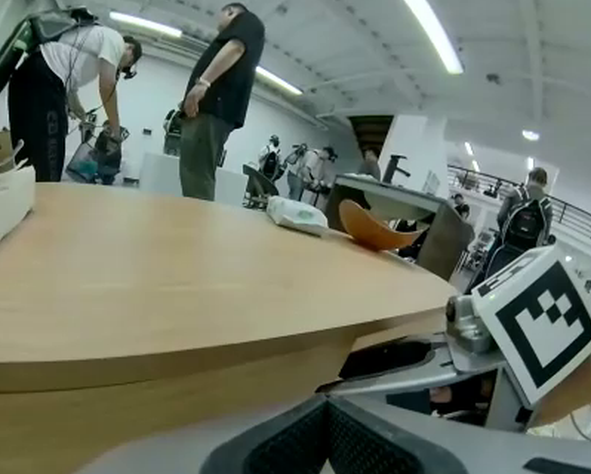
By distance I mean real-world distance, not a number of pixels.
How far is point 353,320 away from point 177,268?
13.2cm

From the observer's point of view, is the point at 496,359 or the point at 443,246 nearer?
the point at 496,359

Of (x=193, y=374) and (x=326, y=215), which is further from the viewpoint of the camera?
(x=326, y=215)

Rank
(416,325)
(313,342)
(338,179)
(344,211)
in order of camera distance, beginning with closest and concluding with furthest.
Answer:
(313,342), (416,325), (344,211), (338,179)

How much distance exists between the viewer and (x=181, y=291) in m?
0.126

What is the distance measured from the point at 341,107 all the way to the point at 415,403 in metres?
5.000

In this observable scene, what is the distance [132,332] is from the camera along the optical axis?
8.2cm

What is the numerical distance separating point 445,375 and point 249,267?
168 mm

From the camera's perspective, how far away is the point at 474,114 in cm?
256.0

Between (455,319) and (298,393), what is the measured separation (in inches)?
5.06

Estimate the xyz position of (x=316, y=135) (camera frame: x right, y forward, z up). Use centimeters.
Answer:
(42.2, 494.7, 226.7)

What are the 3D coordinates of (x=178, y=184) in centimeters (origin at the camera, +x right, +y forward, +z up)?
(-72.9, 137.2, 34.8)

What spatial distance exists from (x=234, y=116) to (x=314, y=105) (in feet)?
13.604

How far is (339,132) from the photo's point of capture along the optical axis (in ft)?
16.019

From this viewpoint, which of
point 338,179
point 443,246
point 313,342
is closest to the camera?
point 313,342

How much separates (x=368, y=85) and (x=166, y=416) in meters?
4.472

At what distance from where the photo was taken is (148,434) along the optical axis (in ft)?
0.278

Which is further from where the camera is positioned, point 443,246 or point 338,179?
point 338,179

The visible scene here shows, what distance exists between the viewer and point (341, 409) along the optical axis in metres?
0.076

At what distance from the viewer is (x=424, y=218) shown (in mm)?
1055

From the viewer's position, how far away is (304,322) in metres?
0.130

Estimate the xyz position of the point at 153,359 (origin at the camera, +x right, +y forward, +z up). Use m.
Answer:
(-0.059, 0.074, -0.046)

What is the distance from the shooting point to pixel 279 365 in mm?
111
